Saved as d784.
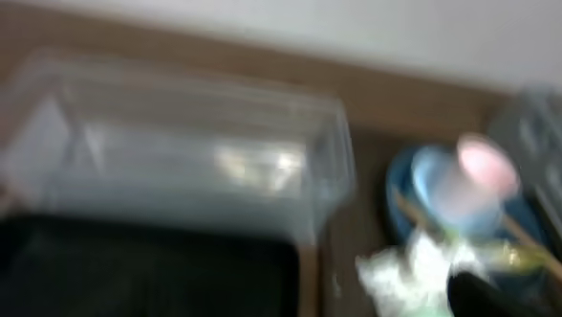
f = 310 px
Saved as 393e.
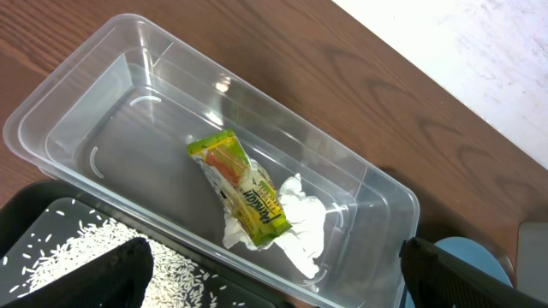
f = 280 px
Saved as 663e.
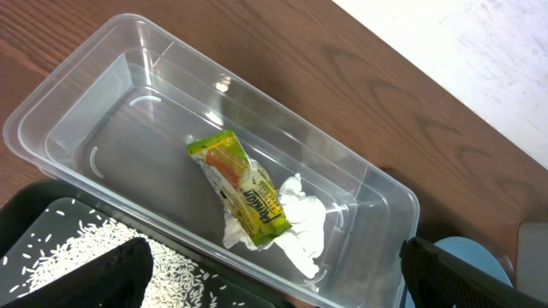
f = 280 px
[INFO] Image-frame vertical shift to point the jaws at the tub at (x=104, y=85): up
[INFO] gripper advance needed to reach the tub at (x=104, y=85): 6.9 inches
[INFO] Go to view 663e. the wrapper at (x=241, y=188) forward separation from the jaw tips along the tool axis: 6.8 inches
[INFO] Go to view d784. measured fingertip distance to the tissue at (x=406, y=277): 10.6 inches
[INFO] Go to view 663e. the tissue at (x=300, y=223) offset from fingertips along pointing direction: 6.6 inches
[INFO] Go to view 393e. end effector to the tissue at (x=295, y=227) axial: 6.5 inches
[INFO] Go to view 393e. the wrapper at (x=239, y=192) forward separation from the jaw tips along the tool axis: 6.5 inches
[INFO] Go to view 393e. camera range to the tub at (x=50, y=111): 7.7 inches
